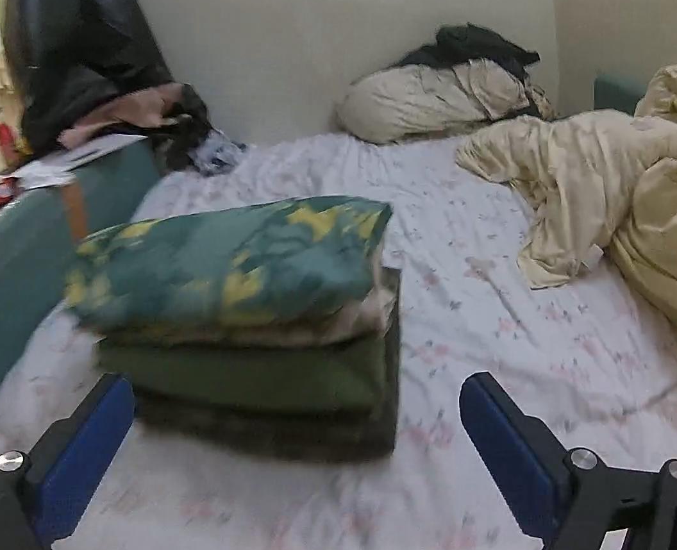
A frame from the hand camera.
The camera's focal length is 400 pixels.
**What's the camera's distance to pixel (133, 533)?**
~283mm

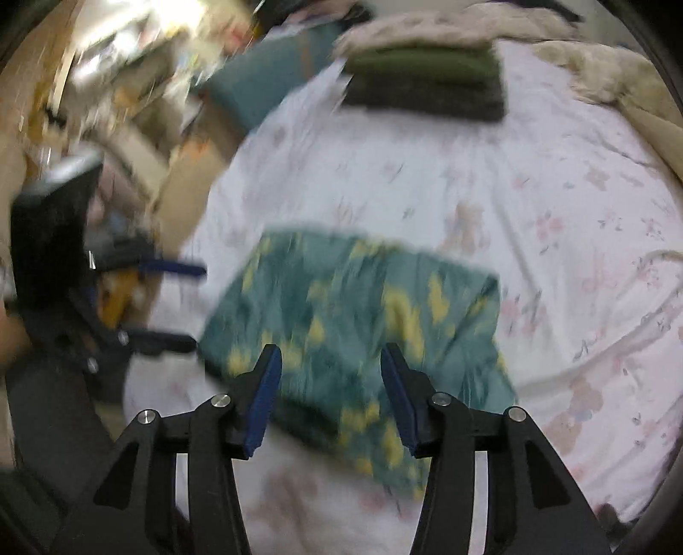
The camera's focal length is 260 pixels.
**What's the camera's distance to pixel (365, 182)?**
~358mm

